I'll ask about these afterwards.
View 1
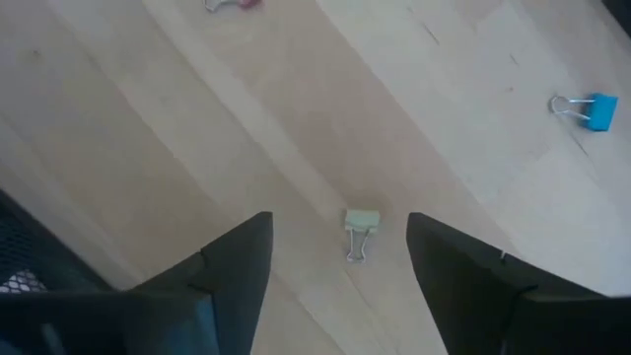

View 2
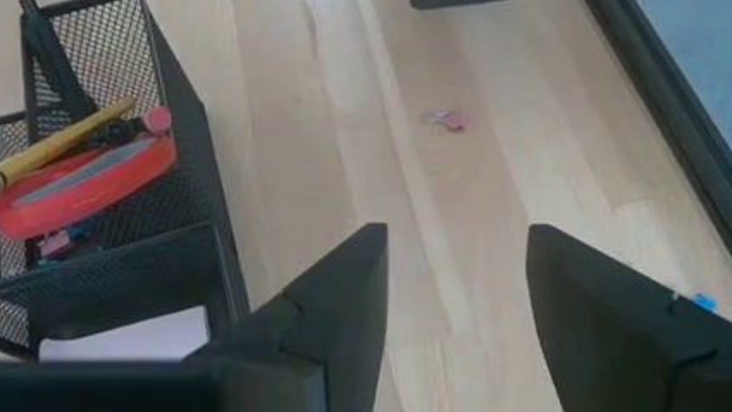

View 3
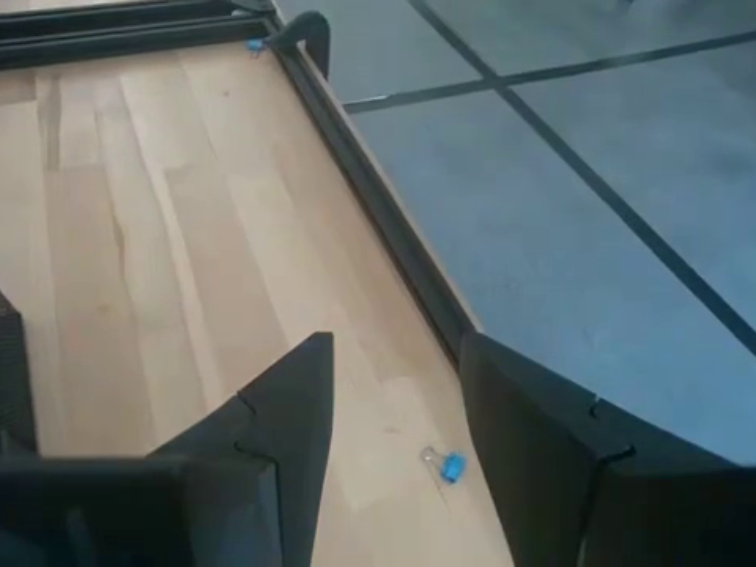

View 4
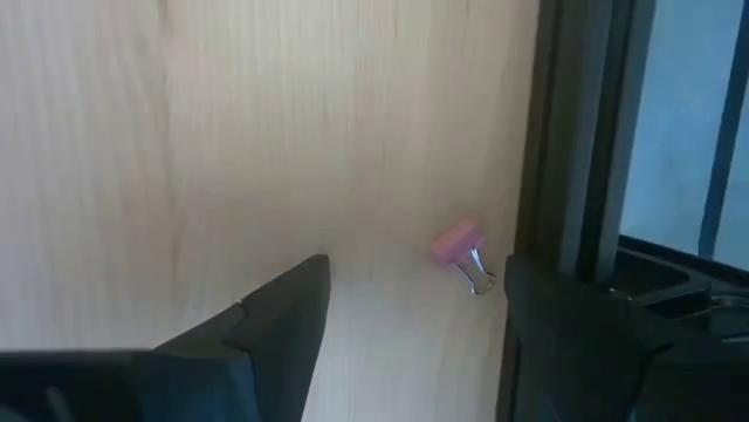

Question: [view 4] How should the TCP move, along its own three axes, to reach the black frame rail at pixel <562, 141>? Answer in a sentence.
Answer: To land the fingertips on the black frame rail at pixel <562, 141>, translate the gripper 1.6 inches to the right, 1.4 inches up and 0.3 inches forward.

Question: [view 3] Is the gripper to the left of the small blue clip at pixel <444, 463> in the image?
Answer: yes

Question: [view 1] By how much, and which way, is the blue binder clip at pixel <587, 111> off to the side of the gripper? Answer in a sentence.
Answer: The horizontal offset in the image from the tool tip to the blue binder clip at pixel <587, 111> is 4.5 inches to the right.

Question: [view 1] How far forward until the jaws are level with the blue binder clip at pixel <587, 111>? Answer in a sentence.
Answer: The approach depth from the fingertips to the blue binder clip at pixel <587, 111> is about 2.0 inches.

